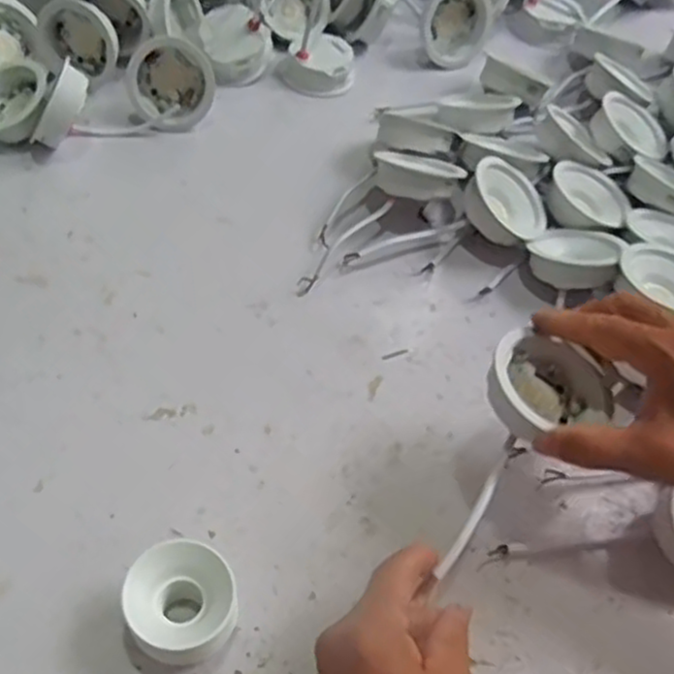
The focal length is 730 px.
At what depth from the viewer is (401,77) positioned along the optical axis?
0.74 meters

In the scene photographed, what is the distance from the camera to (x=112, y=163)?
0.62 m

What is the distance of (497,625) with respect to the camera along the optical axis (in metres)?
0.41

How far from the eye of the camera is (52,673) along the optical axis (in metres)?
0.36

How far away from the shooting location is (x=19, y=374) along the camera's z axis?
47.2 cm

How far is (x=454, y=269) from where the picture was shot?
0.59m

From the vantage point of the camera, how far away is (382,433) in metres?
0.48

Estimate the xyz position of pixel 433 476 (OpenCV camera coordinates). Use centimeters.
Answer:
(6.0, 9.0, 46.6)

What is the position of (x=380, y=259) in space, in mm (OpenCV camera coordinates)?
(32, -57, 585)

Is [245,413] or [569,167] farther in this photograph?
[569,167]

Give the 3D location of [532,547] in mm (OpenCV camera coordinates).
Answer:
(118, 128, 441)

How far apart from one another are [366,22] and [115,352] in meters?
0.43

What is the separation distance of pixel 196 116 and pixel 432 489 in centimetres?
38.9

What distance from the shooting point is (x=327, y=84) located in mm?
708

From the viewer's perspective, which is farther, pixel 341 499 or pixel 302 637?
pixel 341 499

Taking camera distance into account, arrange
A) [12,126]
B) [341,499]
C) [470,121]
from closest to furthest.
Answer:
[341,499] → [12,126] → [470,121]

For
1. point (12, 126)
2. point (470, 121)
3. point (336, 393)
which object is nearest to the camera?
point (336, 393)

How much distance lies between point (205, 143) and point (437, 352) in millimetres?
280

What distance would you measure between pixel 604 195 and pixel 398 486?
1.070ft

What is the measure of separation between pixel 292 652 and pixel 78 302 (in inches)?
11.38

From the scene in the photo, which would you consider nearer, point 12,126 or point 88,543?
point 88,543

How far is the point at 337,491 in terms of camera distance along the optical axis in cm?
45.0

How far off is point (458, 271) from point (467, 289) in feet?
0.07
